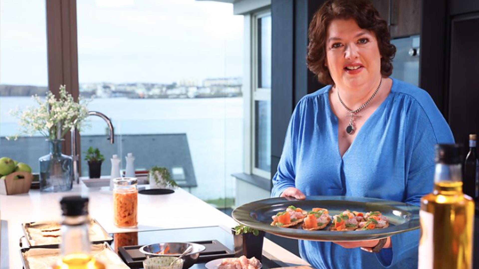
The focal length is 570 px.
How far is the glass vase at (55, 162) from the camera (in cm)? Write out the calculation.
Opposite edges: (55, 139), (57, 192)
Physical size ≈ 29.3 cm
Apparent size = √((57 − 55)² + (192 − 139)²) = 53 px
Distance from the camera = focal length × physical size / apparent size = 570 × 29.3 / 53 = 315.1 cm
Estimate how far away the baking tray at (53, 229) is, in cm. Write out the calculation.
Opposite edges: (24, 236), (105, 230)
Physical size ≈ 27.8 cm
Apparent size = √((105 − 24)² + (236 − 230)²) = 81 px
Distance from the camera = focal length × physical size / apparent size = 570 × 27.8 / 81 = 195.6 cm
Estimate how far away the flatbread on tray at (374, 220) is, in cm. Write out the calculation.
Opposite edges: (359, 223), (388, 221)
Physical size ≈ 8.3 cm
Apparent size = √((388 − 359)² + (223 − 221)²) = 29 px
Distance from the camera = focal length × physical size / apparent size = 570 × 8.3 / 29 = 163.1 cm
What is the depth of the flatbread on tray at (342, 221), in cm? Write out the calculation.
Opposite edges: (332, 222), (358, 222)
Physical size ≈ 7.7 cm
Apparent size = 358 − 332 = 26 px
Distance from the camera = focal length × physical size / apparent size = 570 × 7.7 / 26 = 168.8 cm
